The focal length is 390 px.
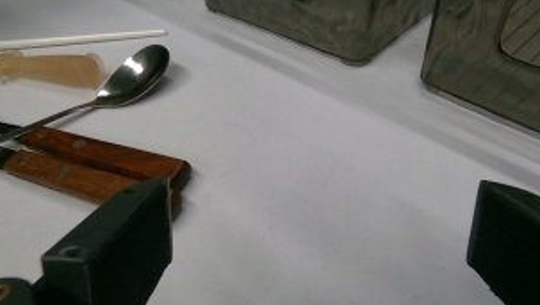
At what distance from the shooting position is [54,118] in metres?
0.222

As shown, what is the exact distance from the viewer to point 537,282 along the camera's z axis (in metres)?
0.072

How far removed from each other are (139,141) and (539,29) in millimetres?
244

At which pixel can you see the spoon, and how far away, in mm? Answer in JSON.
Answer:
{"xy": [139, 75], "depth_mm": 230}

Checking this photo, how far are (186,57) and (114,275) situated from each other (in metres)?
0.212

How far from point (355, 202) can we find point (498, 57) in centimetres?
9.1

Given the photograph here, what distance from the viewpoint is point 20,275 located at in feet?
0.512

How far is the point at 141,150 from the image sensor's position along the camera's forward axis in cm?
18.4

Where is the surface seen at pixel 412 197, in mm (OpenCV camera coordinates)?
(59, 19, 159)

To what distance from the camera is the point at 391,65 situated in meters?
0.226

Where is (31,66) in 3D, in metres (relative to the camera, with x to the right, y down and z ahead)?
(-0.153, -0.055, 0.254)

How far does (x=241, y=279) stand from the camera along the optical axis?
143mm

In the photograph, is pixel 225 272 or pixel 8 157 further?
pixel 8 157

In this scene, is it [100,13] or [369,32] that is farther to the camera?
[100,13]

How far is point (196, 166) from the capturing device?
0.188 m

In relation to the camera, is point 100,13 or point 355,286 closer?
point 355,286

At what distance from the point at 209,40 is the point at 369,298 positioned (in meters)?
0.206

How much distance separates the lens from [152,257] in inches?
3.26
